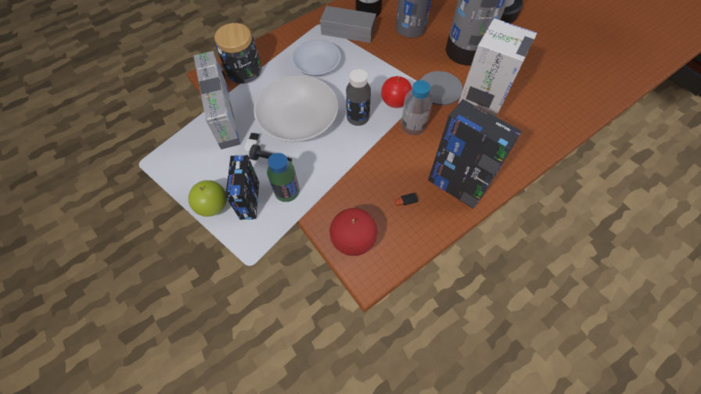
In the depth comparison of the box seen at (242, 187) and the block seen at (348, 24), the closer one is the box.
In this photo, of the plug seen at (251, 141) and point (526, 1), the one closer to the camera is the plug seen at (251, 141).
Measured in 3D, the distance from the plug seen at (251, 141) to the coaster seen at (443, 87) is 0.392 metres.
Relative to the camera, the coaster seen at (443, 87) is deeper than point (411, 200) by 0.121 metres.
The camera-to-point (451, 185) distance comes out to 0.666 metres.
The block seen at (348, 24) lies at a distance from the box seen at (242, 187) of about 0.450 metres.
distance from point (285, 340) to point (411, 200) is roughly 0.933 metres
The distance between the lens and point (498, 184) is 0.698 metres.
